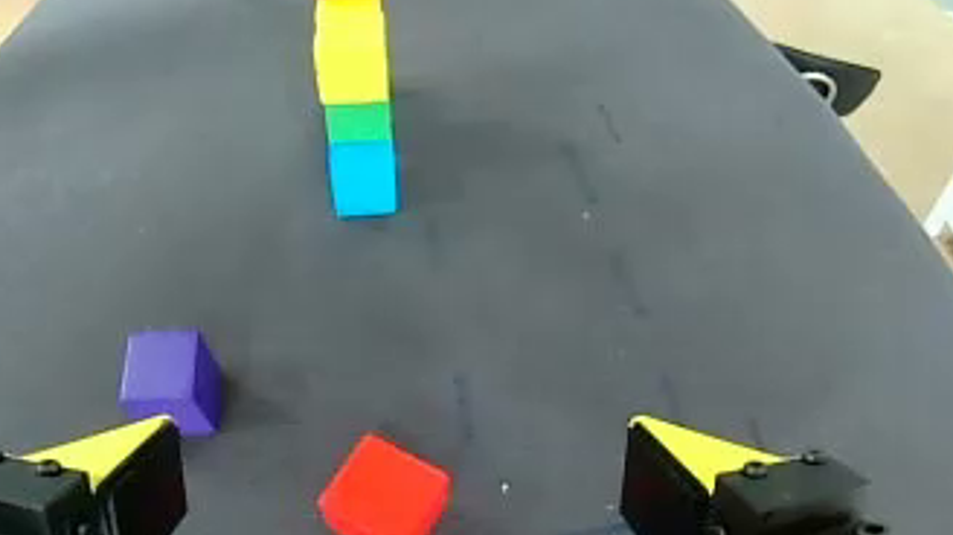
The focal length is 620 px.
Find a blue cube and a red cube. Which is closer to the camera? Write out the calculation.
Blue cube: pixel (364, 190), depth ≈ 29.2 cm
Red cube: pixel (384, 501), depth ≈ 17.2 cm
Depths: 17.2 < 29.2
Answer: red cube
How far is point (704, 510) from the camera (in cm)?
7.1
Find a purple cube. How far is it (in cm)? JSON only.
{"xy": [169, 376], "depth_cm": 20.2}
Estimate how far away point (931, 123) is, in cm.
165.5
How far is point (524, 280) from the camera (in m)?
0.27
